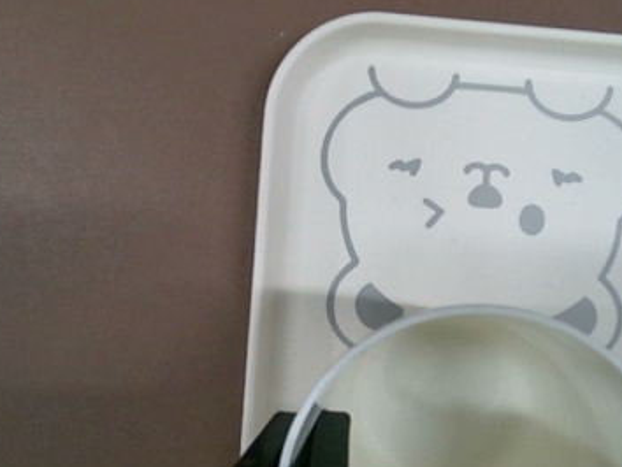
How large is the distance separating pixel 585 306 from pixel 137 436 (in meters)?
0.146

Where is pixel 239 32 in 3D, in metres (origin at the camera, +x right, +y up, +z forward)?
(-0.022, 0.063, 0.214)

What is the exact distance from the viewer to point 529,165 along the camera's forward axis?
0.212 metres

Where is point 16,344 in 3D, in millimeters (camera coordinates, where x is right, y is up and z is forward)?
(-90, -34, 213)

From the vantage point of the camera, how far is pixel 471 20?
0.215 m

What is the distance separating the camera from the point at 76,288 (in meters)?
0.213

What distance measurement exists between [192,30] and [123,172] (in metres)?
0.049

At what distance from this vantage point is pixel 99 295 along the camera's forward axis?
0.213m

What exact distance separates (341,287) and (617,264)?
0.088 m

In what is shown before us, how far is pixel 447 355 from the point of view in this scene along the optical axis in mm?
210

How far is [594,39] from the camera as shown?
0.665ft

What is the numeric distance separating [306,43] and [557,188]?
0.091 meters

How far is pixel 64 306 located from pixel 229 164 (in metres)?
0.067

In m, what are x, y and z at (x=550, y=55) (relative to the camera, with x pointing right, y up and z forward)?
(0.076, 0.057, 0.212)

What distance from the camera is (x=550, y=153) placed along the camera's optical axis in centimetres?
21.2

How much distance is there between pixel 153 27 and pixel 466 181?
0.359ft

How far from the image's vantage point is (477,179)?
0.693 ft

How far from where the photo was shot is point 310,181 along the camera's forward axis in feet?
0.690
